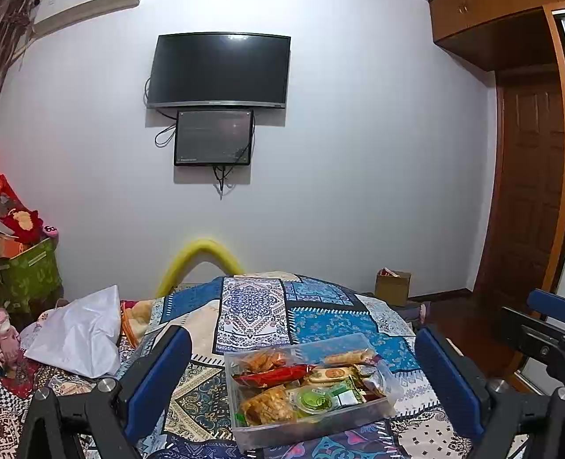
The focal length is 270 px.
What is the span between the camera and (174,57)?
3.704 feet

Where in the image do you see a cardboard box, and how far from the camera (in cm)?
(393, 287), 141.9 cm

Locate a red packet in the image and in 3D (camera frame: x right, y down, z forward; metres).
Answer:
(273, 375), at (-0.017, 0.209, 0.352)

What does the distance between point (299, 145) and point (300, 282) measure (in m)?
0.896

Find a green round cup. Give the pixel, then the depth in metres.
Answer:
(313, 400), 0.317 metres

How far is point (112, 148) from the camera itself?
124.2 centimetres

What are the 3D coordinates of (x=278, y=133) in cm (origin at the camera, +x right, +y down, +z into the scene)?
(-2.8, -52.1, 141.1)

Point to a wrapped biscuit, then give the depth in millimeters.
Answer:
(330, 373), 384 millimeters

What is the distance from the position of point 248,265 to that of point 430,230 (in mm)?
1286

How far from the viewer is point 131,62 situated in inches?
45.10

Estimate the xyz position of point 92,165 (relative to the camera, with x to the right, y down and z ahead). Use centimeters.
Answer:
(-108.1, -38.1, 123.0)

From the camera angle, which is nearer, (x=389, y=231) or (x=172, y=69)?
(x=172, y=69)

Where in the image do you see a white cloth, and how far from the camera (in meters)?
(78, 331), 0.665 meters

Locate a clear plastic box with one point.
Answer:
(381,413)

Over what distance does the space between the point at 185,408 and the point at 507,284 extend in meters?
2.195

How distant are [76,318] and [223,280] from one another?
579 mm

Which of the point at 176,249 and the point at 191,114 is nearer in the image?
the point at 191,114

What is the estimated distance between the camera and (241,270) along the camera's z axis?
153.9 cm

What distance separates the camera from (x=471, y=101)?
5.163 ft

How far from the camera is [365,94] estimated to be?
143.8cm

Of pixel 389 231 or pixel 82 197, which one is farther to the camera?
pixel 389 231

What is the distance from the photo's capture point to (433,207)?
170.9 cm

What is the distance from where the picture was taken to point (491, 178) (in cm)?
169.9
